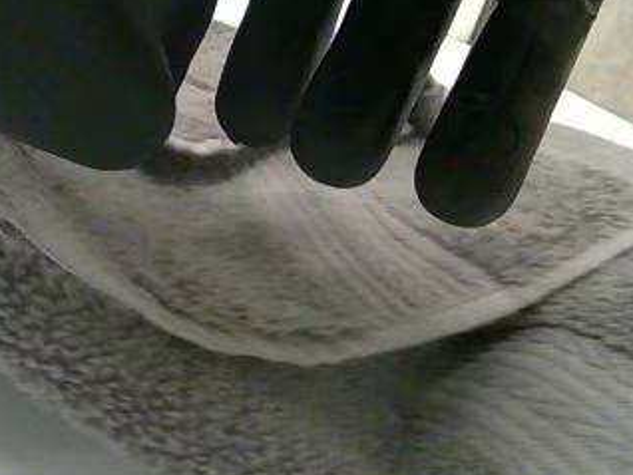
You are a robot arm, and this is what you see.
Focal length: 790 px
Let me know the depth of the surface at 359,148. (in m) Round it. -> 0.13 metres.
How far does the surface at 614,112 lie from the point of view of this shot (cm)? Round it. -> 74 centimetres.
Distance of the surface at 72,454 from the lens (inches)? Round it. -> 6 inches.
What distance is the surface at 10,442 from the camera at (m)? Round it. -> 0.14 metres.
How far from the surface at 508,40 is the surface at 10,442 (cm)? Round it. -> 11 centimetres.
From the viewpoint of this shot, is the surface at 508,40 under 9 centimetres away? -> No.
